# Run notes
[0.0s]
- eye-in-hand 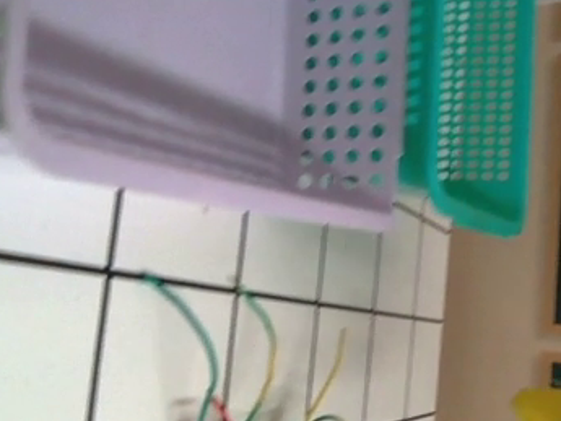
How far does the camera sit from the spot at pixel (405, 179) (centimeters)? 37.0 cm
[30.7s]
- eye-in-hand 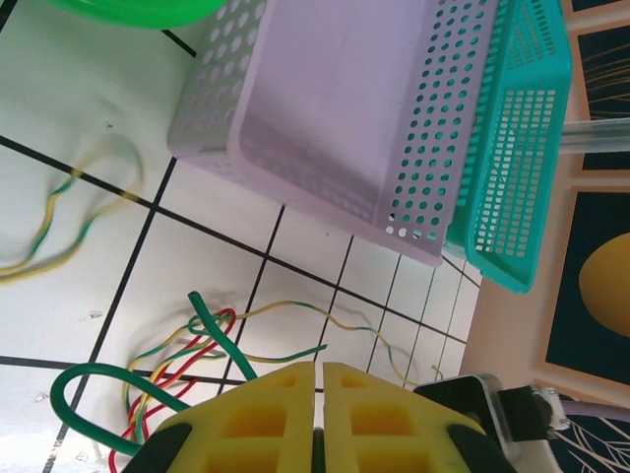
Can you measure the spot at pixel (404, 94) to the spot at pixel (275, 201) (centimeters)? 21.4 cm
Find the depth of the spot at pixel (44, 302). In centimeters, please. 20.2 cm
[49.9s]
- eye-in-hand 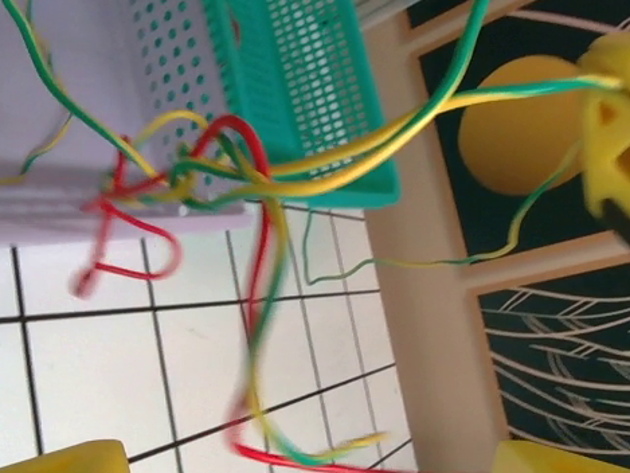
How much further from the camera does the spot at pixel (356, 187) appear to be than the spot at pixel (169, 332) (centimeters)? 18.3 cm
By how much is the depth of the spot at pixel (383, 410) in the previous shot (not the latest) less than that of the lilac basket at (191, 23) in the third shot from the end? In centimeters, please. 26.6 cm
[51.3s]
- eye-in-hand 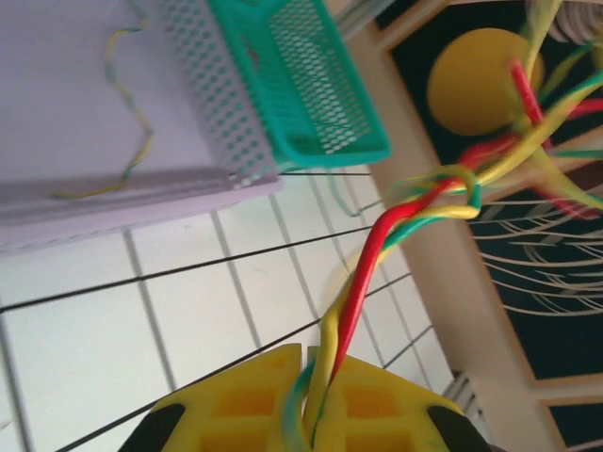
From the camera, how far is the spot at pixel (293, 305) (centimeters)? 44.1 cm
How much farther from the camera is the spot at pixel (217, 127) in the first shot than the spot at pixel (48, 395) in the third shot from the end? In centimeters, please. 14.7 cm
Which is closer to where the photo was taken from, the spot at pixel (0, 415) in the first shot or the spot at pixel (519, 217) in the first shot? the spot at pixel (0, 415) in the first shot
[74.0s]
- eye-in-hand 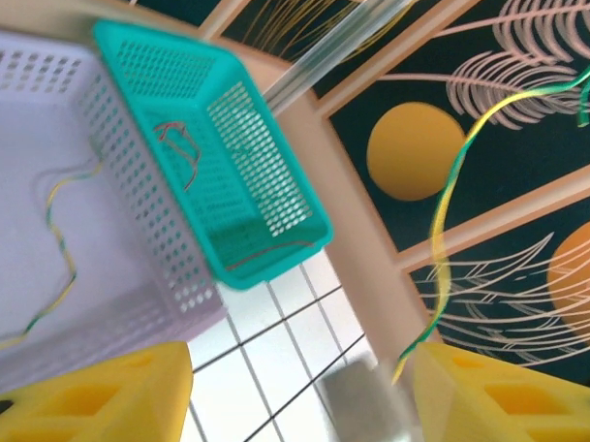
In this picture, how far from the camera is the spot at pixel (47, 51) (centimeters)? 39.3 cm
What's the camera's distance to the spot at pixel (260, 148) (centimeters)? 62.9 cm
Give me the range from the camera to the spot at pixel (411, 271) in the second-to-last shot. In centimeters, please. 74.0 cm
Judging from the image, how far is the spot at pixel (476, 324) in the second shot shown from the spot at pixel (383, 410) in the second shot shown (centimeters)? 70.7 cm
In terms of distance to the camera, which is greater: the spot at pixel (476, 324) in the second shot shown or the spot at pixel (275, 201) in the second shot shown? the spot at pixel (476, 324) in the second shot shown
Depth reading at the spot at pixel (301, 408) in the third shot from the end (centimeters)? 50.9 cm
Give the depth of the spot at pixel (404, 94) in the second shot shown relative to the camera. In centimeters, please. 42.3 cm
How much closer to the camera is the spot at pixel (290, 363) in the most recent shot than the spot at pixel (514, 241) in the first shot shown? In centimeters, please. 18.3 cm
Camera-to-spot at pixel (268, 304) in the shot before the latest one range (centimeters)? 41.4 cm
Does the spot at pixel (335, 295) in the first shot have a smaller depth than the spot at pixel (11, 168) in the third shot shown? nope
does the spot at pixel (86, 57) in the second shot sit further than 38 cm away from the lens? nope
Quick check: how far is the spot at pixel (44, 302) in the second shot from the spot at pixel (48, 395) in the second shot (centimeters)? 5.2 cm
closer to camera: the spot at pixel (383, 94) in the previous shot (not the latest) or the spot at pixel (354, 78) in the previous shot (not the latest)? the spot at pixel (354, 78) in the previous shot (not the latest)
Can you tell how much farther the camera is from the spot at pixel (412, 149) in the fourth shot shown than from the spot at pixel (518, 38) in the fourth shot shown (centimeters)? 12.4 cm
